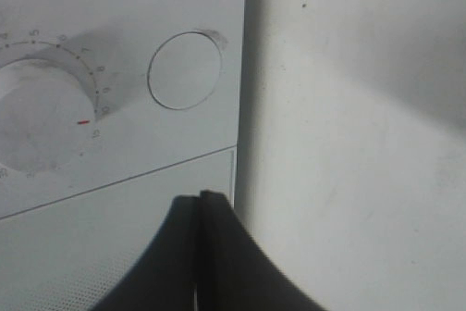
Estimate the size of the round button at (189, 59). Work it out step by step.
Actual size ≈ 3.5 cm
Endpoints: (166, 107), (203, 33)
Apparent size = √((203 - 166)² + (107 - 33)²) = 83 px
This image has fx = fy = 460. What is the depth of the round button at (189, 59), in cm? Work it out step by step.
Depth = focal length · actual size / apparent size = 460 · 3.5 / 83 = 19.4 cm
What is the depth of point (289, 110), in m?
0.211
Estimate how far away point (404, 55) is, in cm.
15.0
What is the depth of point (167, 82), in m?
0.191
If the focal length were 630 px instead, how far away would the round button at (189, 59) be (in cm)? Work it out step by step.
Depth = focal length · actual size / apparent size = 630 · 3.5 / 83 = 26.6 cm
